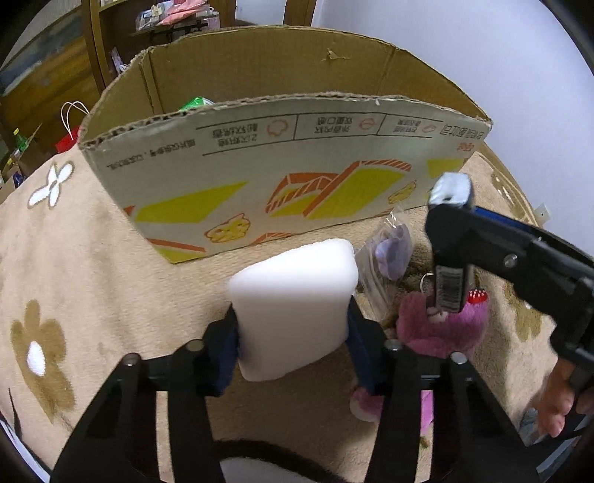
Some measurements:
[request] Guess how far the spot at pixel (326, 357) is from the lens.
[reply] 130 millimeters
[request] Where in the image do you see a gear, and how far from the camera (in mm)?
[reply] I can't tell, because I don't see any gear.
[request] Depth reading at the white sponge block?
[reply] 100 millimeters
[request] Could you estimate how far the spot at pixel (237, 347) is from the camera?
[reply] 97 millimeters
